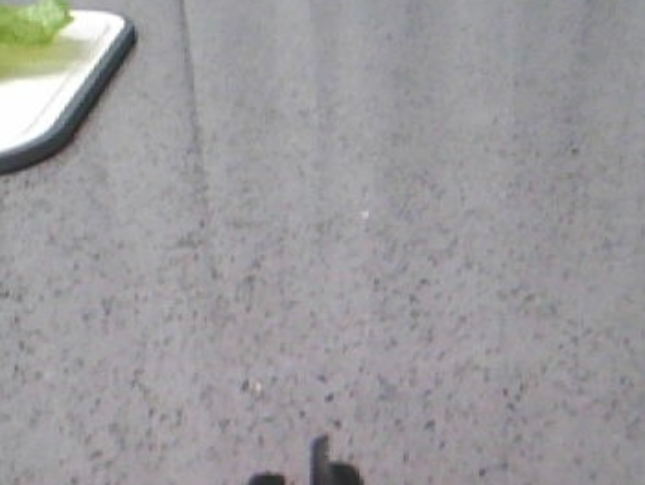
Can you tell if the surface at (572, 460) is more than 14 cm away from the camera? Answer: Yes.
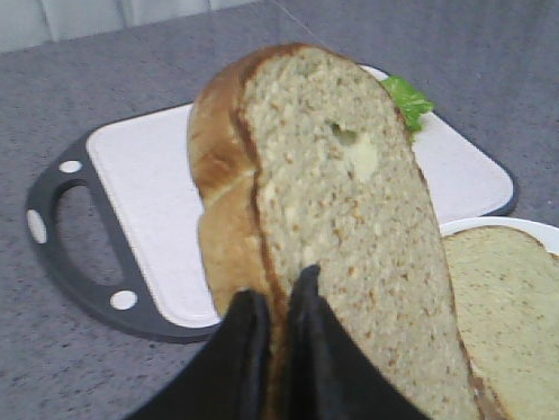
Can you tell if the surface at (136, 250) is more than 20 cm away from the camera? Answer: Yes.
